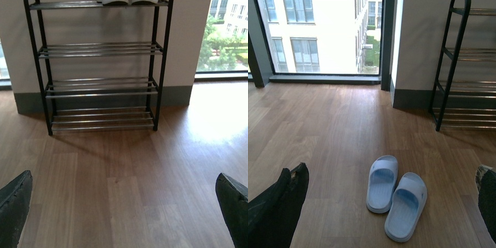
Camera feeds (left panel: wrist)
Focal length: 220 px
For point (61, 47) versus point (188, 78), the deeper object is point (188, 78).
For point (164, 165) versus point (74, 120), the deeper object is point (74, 120).
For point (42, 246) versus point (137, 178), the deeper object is point (137, 178).
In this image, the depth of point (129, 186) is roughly 753 mm.
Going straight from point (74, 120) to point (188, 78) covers 632 mm.
